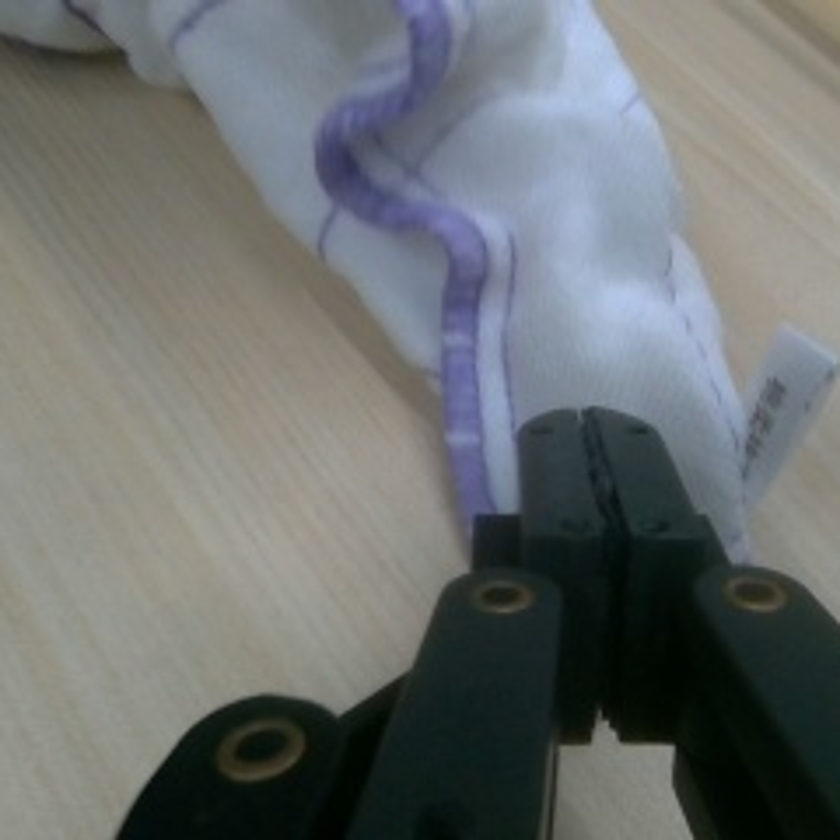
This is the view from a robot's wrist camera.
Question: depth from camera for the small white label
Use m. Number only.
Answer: 0.09

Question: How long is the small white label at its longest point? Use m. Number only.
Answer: 0.02

